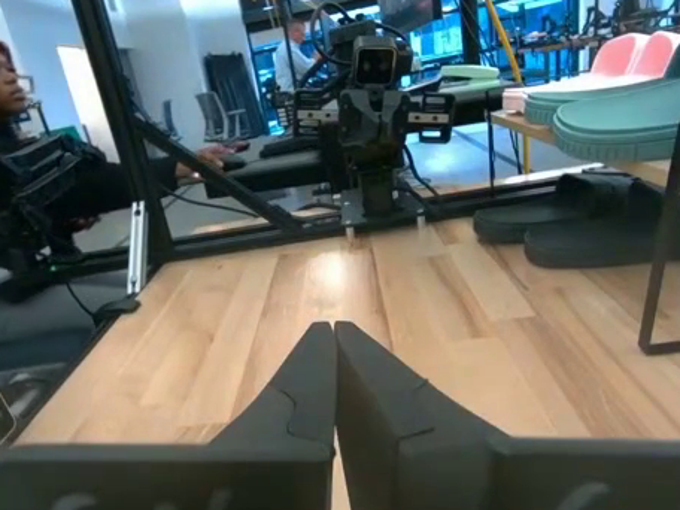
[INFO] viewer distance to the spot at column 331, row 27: 0.611 m
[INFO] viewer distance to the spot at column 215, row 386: 0.427 m
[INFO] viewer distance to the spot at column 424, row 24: 1.098 m
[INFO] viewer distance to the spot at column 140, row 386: 0.444 m
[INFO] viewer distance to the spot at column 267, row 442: 0.056 m
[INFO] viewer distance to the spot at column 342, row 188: 1.043 m
